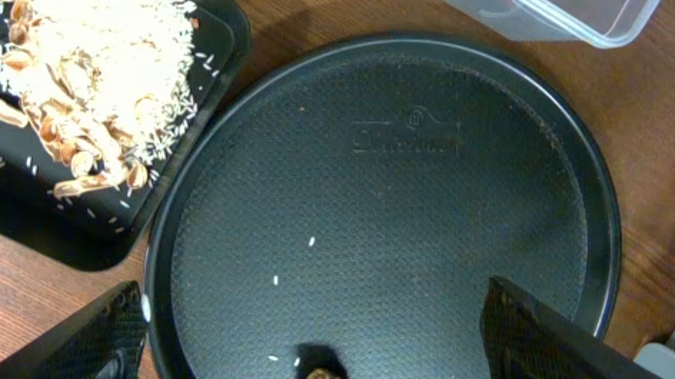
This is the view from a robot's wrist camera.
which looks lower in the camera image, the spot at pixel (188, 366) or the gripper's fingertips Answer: The spot at pixel (188, 366) is lower in the camera image.
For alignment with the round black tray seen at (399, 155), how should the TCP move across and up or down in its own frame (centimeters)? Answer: The gripper should go 6.1 centimetres to the right and 8.9 centimetres down.
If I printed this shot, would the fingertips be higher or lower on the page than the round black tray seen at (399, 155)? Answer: The fingertips are lower in the shot.
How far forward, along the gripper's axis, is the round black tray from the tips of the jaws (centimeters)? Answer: Roughly 23.3 centimetres ahead of the tips.
